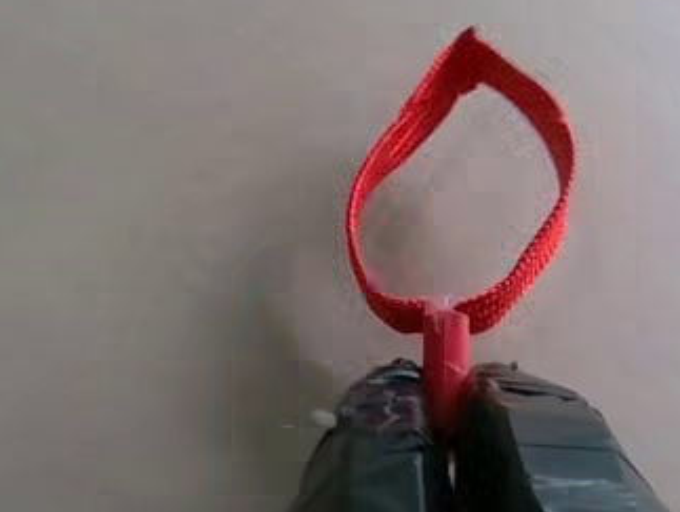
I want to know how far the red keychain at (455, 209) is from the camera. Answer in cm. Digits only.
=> 13.1
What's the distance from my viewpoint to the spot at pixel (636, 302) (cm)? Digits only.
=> 12.0
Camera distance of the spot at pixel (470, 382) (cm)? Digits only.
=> 9.0
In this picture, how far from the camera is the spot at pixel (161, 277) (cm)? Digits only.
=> 11.9
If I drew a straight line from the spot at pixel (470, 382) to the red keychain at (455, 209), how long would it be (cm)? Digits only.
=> 4.5
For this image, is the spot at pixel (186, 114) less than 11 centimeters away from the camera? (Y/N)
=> N
